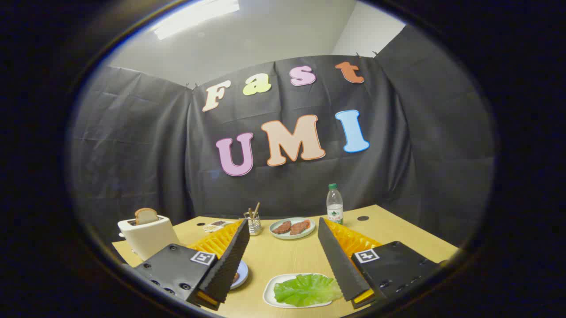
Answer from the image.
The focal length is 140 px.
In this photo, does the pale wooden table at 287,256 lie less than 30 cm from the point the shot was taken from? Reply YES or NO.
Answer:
NO
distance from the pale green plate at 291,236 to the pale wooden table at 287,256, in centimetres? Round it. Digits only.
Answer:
12
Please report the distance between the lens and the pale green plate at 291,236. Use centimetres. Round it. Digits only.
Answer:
51
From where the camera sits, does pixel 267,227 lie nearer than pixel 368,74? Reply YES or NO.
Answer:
YES
